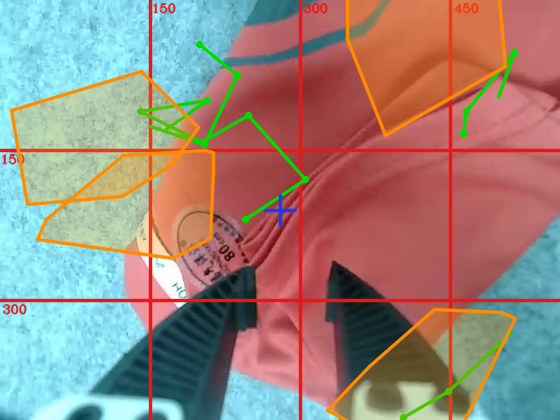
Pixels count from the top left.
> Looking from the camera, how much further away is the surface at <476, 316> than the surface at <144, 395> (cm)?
Approximately 8.1 centimetres
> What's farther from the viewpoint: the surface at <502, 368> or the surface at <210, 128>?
The surface at <502, 368>
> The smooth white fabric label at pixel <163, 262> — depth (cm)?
Approximately 14.5 centimetres
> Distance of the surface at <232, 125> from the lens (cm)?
Approximately 13.9 centimetres
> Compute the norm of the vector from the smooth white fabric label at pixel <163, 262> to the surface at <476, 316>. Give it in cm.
Approximately 12.5 centimetres
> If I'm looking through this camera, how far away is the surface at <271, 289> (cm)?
Approximately 15.0 centimetres
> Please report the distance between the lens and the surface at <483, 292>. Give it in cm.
Approximately 14.7 centimetres
